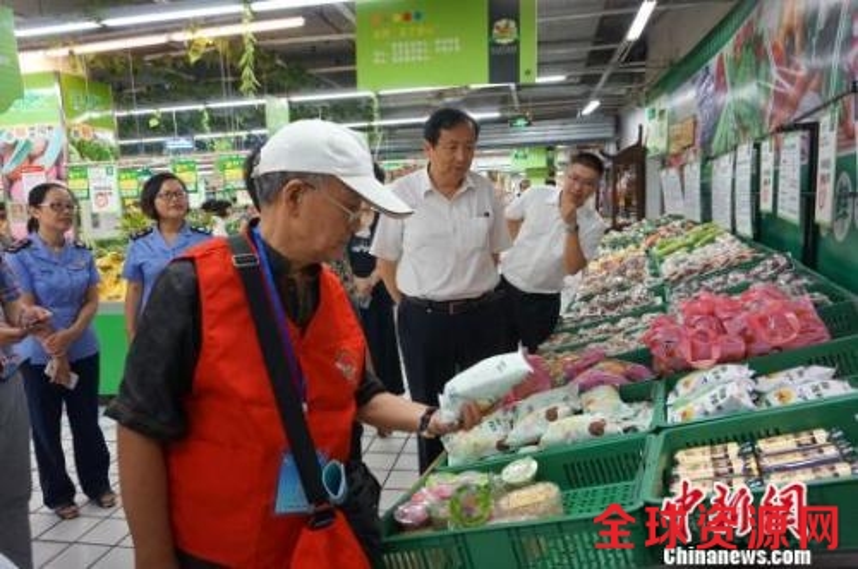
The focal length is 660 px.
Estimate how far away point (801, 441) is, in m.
1.74
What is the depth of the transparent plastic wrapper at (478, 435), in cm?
208.0
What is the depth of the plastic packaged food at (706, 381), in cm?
214.8
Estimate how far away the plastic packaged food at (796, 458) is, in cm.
164.3
